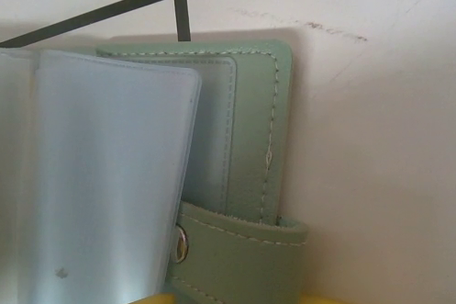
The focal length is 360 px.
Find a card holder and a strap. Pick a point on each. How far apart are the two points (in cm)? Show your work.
Card holder: at (253, 138), depth ≈ 9.0 cm
Strap: at (239, 271), depth ≈ 8.2 cm
Offset across the image ≈ 3.1 cm
Depth offset = 9.0 - 8.2 = 0.8 cm
Distance = sqrt(offset across the image^2 + depth offset^2) = sqrt(3.1^2 + 0.8^2) = 3.2 cm
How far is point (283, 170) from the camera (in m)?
0.091
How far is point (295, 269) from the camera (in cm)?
8.1
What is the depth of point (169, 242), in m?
0.093
